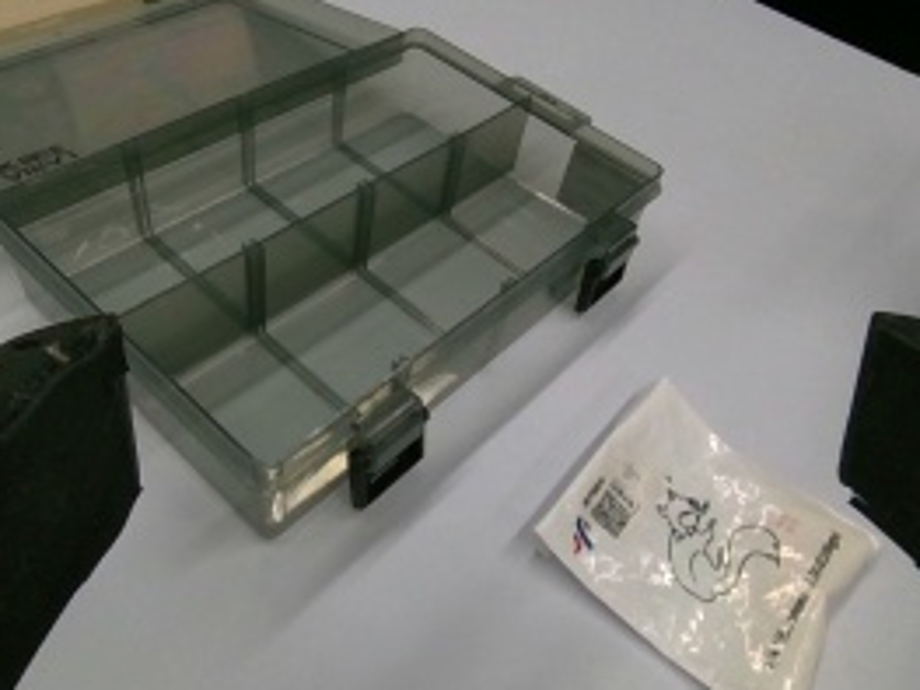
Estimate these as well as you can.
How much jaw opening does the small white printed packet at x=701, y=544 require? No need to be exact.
roughly 82 mm
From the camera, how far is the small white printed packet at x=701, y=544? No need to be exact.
roughly 230 mm
